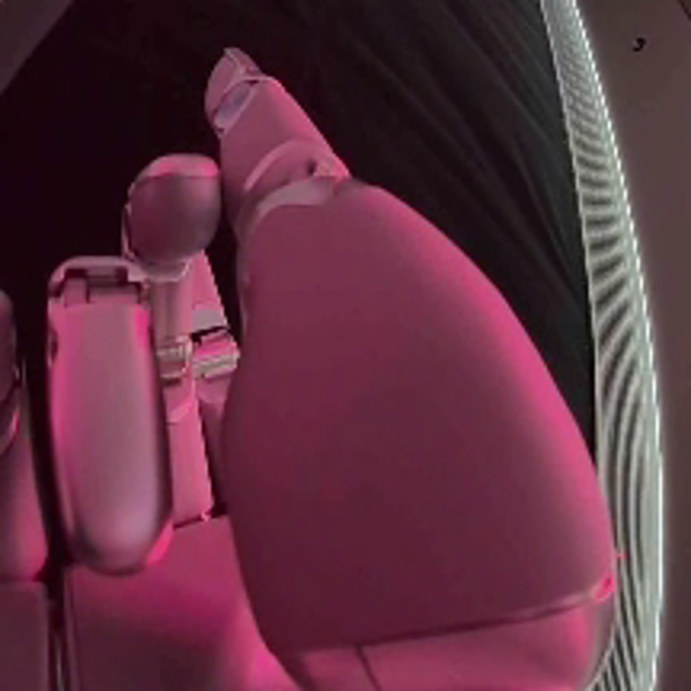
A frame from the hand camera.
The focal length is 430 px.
Comparing the surface at (638, 161) and the surface at (62, 1), the more distant object is the surface at (638, 161).
Given the surface at (603, 241) and the surface at (334, 20), the farther one from the lens is the surface at (603, 241).
The surface at (449, 116) has a depth from the camera of 4 ft.
The segment joining the surface at (603, 97) and the surface at (449, 116) has a length of 4 ft.
Taking depth into account, the surface at (334, 20) and the surface at (638, 161) are 5 ft apart.
The Euclidean distance from the surface at (62, 1) to the surface at (510, 43) measures 6 ft.
The surface at (510, 43) appears at a camera distance of 5 ft.
